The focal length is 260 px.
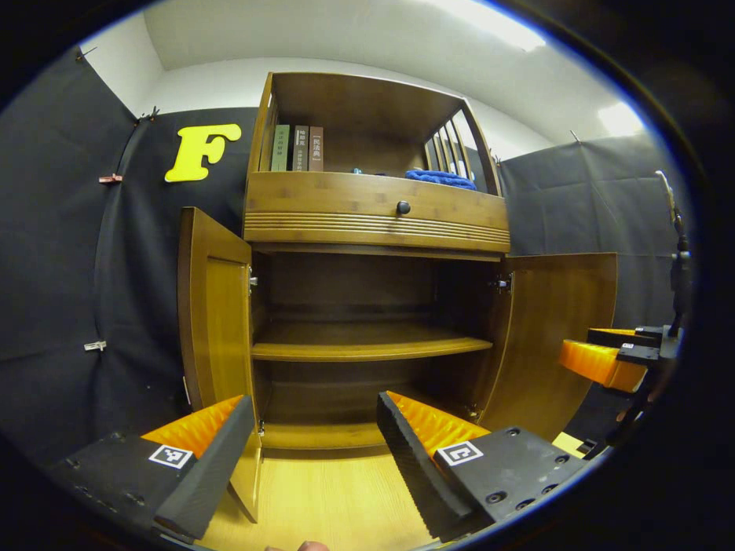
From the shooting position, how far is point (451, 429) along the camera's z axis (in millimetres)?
94

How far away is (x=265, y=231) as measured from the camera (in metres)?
0.405

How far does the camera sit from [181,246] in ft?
0.437

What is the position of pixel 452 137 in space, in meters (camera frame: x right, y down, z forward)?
(0.329, -0.537, 0.726)

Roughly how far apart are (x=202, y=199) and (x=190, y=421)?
908 mm

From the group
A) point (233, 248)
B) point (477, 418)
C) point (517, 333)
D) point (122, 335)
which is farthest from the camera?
point (122, 335)

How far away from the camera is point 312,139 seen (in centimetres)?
64.6

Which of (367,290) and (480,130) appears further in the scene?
(367,290)

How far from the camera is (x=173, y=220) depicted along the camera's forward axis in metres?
0.686

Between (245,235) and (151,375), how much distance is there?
2.844 feet

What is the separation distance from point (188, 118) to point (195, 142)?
0.628ft

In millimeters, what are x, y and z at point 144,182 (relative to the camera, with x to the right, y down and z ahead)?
(-829, -429, 615)

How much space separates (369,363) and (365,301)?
0.261 metres

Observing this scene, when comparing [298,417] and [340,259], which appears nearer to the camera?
[298,417]

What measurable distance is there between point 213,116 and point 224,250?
1.025 meters

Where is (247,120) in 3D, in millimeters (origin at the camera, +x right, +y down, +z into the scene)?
(-459, -761, 784)

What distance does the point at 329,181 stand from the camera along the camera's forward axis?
440 millimetres

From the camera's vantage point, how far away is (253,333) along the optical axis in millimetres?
443

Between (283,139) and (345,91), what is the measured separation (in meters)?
0.264

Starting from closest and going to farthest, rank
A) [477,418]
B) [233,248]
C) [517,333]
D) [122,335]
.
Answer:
[233,248] < [517,333] < [477,418] < [122,335]

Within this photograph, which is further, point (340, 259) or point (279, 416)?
point (340, 259)

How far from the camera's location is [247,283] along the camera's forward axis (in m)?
0.379

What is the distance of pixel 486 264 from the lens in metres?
0.597
